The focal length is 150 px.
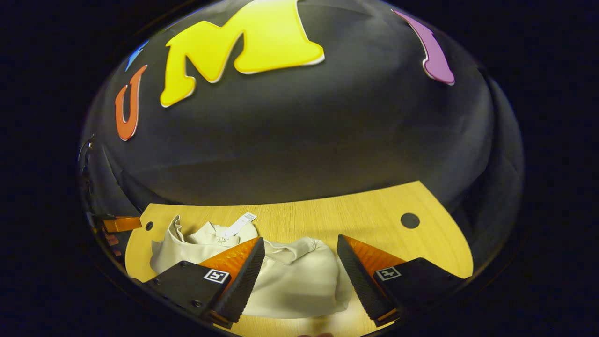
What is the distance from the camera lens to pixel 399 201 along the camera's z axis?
0.35 meters

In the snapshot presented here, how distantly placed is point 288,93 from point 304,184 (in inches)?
9.12

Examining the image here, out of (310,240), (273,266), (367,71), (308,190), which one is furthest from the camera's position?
(308,190)

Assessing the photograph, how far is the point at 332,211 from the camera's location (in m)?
0.36

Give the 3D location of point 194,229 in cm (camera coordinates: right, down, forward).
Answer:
(-30.4, 18.8, 32.4)

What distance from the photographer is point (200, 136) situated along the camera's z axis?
10.33 inches

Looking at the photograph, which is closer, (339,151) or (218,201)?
(339,151)

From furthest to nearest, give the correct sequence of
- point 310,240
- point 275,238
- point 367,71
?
point 275,238 → point 310,240 → point 367,71

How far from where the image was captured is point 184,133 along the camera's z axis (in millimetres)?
254

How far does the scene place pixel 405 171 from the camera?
0.35m

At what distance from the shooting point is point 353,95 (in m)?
0.22

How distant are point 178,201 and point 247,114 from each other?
18.02 inches

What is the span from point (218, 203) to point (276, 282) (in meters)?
0.32

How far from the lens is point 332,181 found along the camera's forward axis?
0.36m

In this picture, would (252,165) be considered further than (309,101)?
Yes

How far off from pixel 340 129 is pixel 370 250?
0.23 metres

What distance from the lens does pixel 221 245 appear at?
0.897 ft

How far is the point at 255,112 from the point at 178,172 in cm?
30.4

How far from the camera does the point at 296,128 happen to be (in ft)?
0.86

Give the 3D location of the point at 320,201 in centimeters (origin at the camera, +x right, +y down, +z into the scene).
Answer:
(5.6, 9.0, 39.7)

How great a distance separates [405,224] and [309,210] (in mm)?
254

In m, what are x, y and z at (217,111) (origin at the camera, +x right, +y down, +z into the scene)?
(-0.157, -0.131, 0.232)

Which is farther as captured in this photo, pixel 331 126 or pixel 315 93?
pixel 331 126
